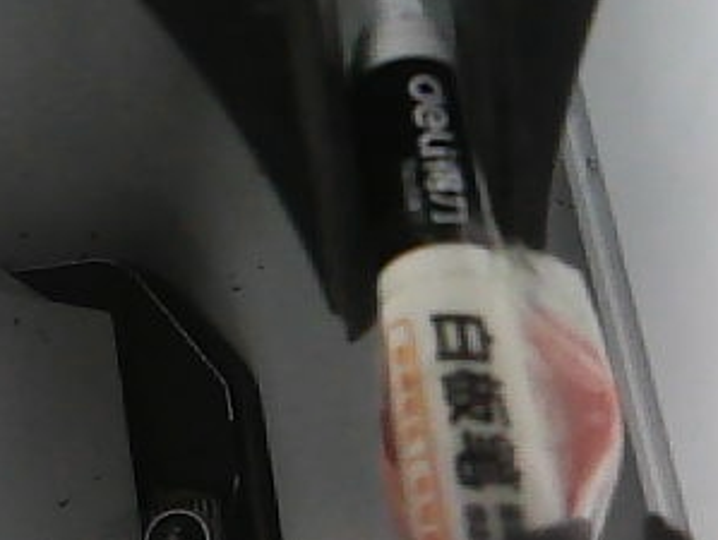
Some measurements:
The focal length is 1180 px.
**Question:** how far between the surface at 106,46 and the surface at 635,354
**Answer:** About 89.2 cm.

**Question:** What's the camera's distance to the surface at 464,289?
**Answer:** About 13.2 cm.

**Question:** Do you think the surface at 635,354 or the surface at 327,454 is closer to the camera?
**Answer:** The surface at 635,354.

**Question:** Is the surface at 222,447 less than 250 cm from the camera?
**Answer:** Yes.

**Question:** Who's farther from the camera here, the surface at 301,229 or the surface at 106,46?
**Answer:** The surface at 106,46.

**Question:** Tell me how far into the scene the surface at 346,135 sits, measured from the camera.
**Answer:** About 14.0 cm.

